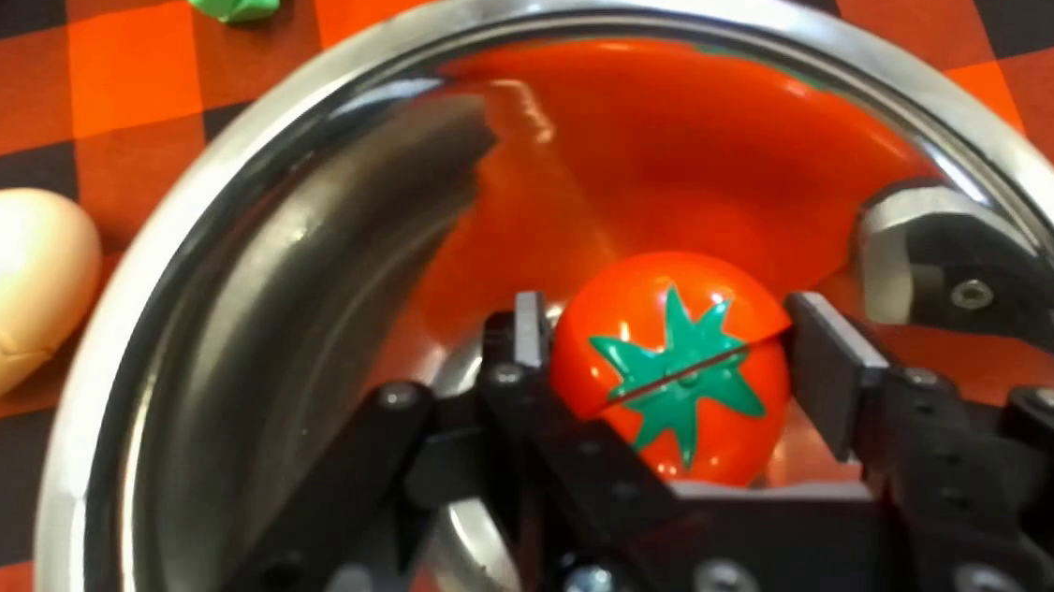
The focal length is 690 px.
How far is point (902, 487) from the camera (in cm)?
9.1
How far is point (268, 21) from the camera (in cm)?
22.0
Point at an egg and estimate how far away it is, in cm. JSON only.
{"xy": [17, 235], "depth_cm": 17.6}
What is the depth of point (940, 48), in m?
0.21
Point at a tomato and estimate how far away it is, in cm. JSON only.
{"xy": [670, 368], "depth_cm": 14.6}
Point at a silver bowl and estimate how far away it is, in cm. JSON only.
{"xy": [275, 263], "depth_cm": 14.1}
